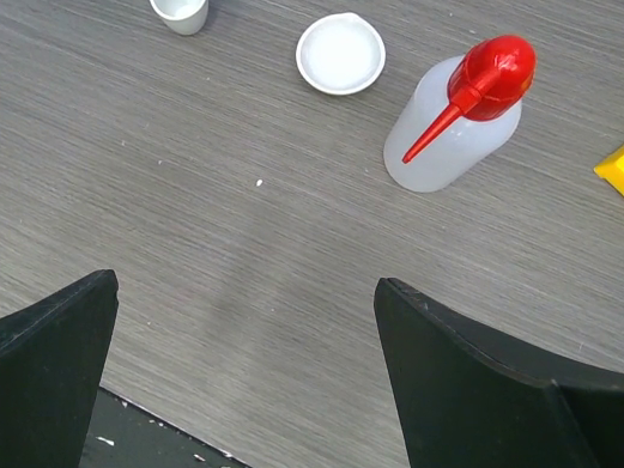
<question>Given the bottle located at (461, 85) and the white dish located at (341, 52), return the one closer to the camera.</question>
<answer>the bottle</answer>
